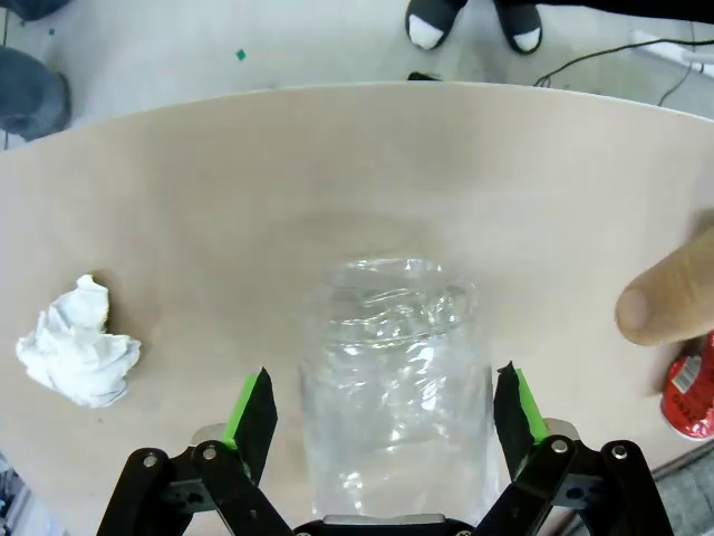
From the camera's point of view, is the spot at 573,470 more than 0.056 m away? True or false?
True

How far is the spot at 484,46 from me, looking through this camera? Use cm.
87.7

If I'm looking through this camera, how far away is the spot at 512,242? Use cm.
15.1

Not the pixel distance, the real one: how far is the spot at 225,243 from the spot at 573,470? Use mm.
133

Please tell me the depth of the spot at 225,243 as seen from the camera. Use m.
0.141

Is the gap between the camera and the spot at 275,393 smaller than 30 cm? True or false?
True

